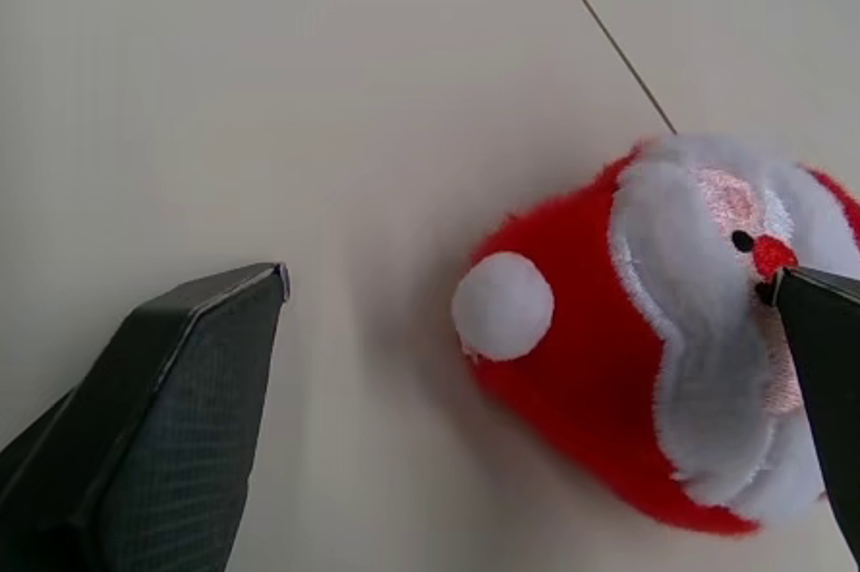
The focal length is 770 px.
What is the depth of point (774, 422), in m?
0.11
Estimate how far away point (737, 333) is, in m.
0.11
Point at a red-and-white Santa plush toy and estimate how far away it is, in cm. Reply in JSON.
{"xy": [681, 343], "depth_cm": 11.2}
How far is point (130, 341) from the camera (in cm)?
6.9
